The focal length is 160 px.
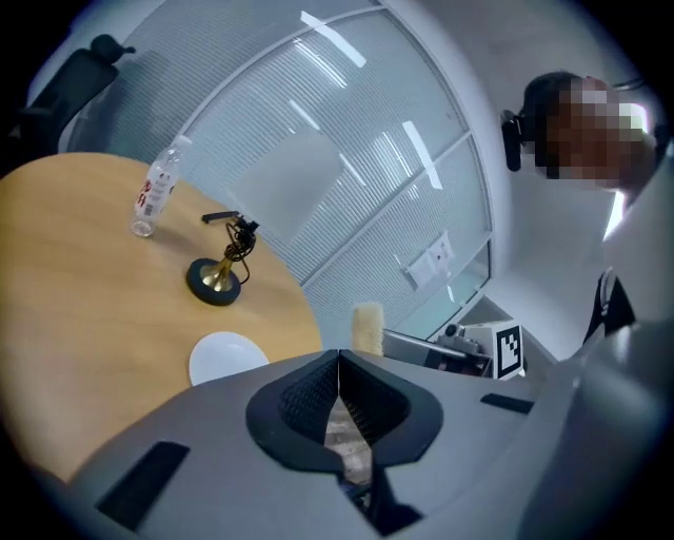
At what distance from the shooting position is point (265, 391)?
5.8 cm

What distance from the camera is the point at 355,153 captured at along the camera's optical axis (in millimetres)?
736

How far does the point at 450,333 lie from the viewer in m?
0.178

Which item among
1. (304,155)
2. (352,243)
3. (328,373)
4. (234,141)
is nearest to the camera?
(328,373)

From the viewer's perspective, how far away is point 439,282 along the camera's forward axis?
1.375 m

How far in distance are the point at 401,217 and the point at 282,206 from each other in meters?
0.941

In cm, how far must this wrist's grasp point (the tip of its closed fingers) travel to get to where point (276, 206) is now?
21.2

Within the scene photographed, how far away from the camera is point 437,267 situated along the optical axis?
1.269 metres

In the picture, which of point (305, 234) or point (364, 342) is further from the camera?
point (305, 234)

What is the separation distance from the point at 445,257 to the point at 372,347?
4.788 ft

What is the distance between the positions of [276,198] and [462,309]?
254.1 cm

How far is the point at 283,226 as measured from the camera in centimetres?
24.4

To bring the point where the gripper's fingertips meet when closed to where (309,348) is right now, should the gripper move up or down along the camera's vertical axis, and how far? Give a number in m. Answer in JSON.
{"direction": "down", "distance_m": 0.175}

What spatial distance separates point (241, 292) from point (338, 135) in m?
0.847

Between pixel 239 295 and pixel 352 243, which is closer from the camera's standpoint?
pixel 239 295

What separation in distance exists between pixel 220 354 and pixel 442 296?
1998mm

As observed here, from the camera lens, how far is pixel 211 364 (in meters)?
0.203

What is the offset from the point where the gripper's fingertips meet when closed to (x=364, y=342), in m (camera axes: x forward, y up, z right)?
(0.029, -0.012, 0.019)

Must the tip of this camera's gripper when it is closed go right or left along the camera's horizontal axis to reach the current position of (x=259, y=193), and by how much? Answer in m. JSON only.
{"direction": "left", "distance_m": 0.121}

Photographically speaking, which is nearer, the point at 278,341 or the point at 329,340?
the point at 278,341

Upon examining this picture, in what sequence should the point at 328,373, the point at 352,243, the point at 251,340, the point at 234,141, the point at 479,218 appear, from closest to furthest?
the point at 328,373, the point at 251,340, the point at 234,141, the point at 352,243, the point at 479,218

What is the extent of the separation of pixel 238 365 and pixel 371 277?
101.0 centimetres

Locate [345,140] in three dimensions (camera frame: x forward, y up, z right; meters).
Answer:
(0.693, 0.678, 0.052)

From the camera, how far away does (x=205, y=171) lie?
0.585 m

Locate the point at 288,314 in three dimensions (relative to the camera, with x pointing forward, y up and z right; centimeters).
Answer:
(48.5, -13.9, -15.2)

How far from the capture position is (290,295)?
58.1cm

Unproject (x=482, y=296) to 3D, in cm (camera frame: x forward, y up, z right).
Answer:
(174.5, -36.1, 204.9)
